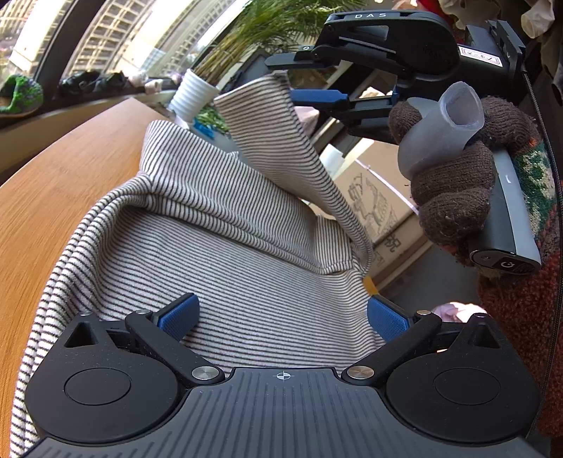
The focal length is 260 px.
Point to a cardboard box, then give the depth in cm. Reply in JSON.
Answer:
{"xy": [380, 197], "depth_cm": 77.8}

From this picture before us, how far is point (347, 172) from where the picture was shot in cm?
105.5

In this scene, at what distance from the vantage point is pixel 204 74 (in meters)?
1.66

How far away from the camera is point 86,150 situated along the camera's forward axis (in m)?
0.18

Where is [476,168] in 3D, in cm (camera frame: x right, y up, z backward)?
(8.5, 2.8, -9.0)

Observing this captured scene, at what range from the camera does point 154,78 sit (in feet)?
4.87

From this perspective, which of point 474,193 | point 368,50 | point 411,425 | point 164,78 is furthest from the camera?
point 164,78

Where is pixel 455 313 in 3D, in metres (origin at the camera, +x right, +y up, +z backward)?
(0.922, -0.428, -1.144)

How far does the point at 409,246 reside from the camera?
0.71m

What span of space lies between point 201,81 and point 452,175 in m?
1.97

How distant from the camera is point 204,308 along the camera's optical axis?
0.16 metres

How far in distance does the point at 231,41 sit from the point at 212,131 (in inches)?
37.68

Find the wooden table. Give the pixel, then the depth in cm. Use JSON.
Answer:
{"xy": [70, 183], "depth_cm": 14.5}

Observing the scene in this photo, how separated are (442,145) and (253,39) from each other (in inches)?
82.39

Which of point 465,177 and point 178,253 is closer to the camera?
point 465,177

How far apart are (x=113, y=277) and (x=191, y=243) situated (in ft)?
0.24

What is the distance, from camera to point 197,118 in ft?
7.46

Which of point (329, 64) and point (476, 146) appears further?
point (329, 64)

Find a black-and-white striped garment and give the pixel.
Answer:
(246, 254)

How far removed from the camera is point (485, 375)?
0.05 metres

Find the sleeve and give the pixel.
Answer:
[281,151]
